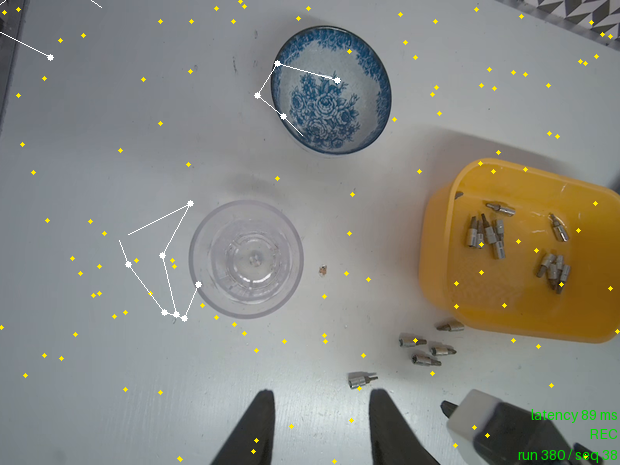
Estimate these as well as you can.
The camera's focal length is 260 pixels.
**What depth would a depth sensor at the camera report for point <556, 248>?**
Roughly 365 mm from the viewpoint.

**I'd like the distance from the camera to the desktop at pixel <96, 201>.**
Approximately 250 mm.

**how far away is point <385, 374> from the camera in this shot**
Roughly 308 mm.

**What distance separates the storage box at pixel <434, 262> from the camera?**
About 276 mm.

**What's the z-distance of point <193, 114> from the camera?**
Around 276 mm.

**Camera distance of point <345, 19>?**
Roughly 326 mm.

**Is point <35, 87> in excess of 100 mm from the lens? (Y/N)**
Y

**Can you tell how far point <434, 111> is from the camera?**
It's 346 mm away.

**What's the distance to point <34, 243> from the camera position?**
Maybe 236 mm.

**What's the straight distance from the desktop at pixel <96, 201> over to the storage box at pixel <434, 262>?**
approx 347 mm

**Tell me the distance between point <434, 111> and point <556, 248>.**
239 mm or so.

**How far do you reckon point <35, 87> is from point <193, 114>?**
About 147 mm.

